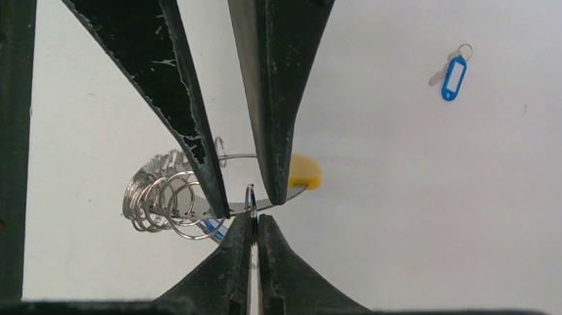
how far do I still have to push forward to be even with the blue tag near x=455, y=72 28.4 cm.
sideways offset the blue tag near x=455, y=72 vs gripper 21.4 cm to the right.
